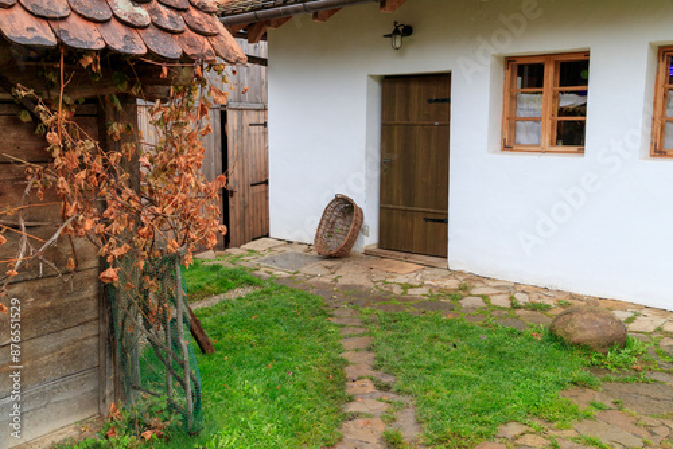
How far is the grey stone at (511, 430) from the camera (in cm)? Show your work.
Edges: (497, 436), (525, 424)
Physical size ≈ 18.3 cm
Apparent size = √((525 − 497)² + (436 − 424)²) = 30 px
Focal length ≈ 610 px
Depth = focal length × physical size / apparent size = 610 × 18.3 / 30 = 372.1 cm
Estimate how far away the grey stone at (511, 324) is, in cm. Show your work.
Edges: (496, 320), (526, 328)
Physical size ≈ 28.5 cm
Apparent size = √((526 − 496)² + (328 − 320)²) = 31 px
Depth = focal length × physical size / apparent size = 610 × 28.5 / 31 = 560.8 cm
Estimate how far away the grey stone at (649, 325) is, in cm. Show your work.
Edges: (627, 328), (665, 320)
Physical size ≈ 34.6 cm
Apparent size = √((665 − 627)² + (328 − 320)²) = 39 px
Depth = focal length × physical size / apparent size = 610 × 34.6 / 39 = 541.2 cm
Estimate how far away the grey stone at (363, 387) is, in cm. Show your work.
Edges: (345, 390), (373, 384)
Physical size ≈ 20.8 cm
Apparent size = √((373 − 345)² + (390 − 384)²) = 29 px
Depth = focal length × physical size / apparent size = 610 × 20.8 / 29 = 437.5 cm
